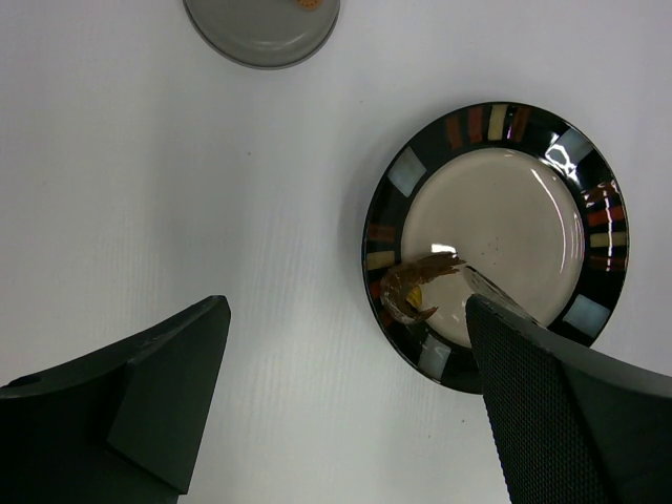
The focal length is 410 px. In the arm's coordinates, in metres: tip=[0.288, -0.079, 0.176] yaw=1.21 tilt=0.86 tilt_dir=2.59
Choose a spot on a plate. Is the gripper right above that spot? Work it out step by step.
Plate: at (500, 184)
Where the gripper would land: (301, 271)
Error right in the picture ≈ 0.155 m
Error up in the picture ≈ 0.067 m
Picture right, in the arm's axes = (cos(yaw), sin(yaw)) = (cos(1.21), sin(1.21)) = (0.353, 0.936)
Picture up, in the arm's axes = (-sin(yaw), cos(yaw)) = (-0.936, 0.353)
Move = error right × picture right + error up × picture up = 0.155 × (0.353, 0.936) + 0.067 × (-0.936, 0.353) = (-0.008, 0.169) m
New position = tip + move = (0.288, -0.079) + (-0.008, 0.169) = (0.280, 0.090) m
Length of the move = √((-0.008)² + 0.169²) = 0.169 m
Lined up (within 0.02 m)? 0.169 ≥ 0.02, so no
